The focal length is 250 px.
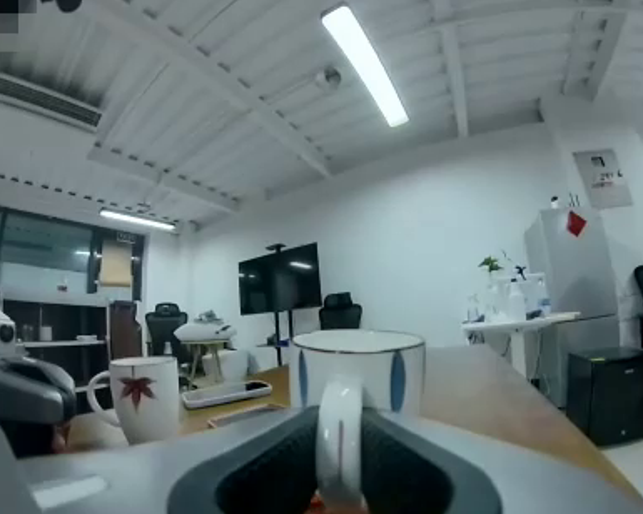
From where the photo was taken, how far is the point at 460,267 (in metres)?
2.294

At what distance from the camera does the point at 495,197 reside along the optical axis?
222.6 cm

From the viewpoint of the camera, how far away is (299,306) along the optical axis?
2813mm

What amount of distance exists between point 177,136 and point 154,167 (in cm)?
75.9

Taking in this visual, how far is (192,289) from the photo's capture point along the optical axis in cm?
455.7

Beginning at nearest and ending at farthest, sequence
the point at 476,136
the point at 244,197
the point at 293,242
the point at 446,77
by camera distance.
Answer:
the point at 446,77, the point at 476,136, the point at 293,242, the point at 244,197

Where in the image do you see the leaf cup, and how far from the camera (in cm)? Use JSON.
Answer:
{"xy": [146, 399], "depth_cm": 20.6}

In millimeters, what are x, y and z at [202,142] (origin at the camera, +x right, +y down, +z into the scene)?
(-1445, -1408, 2864)

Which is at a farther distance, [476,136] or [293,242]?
[293,242]

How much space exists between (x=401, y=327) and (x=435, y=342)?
1.253 feet

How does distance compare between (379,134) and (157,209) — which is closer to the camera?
(379,134)

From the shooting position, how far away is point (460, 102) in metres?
2.060

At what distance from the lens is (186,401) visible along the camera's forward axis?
34.6 cm

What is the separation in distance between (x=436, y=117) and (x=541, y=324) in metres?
2.487

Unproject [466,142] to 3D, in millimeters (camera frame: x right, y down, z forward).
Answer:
(1615, -1341, 2508)

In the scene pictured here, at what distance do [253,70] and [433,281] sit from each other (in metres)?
2.653

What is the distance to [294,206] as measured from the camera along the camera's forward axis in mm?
3581

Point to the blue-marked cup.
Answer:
(358, 366)

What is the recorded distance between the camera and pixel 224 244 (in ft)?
13.912
